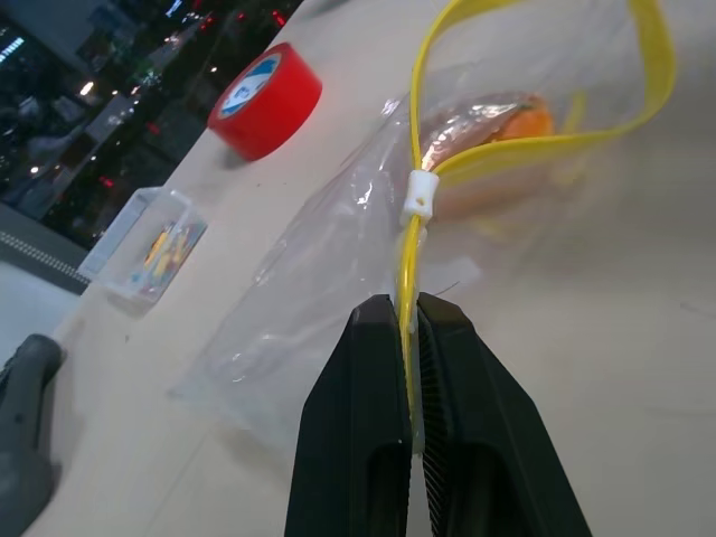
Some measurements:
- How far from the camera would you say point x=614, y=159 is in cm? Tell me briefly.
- The camera is separated from point x=614, y=159 by 16.8 centimetres.
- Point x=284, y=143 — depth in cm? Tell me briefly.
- Point x=284, y=143 lies at roughly 39.8 centimetres from the camera.
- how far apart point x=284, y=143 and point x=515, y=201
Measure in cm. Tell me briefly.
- The distance separating point x=284, y=143 and point x=515, y=201 is roughly 26.2 centimetres.
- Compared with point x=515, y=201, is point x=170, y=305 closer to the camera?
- No.
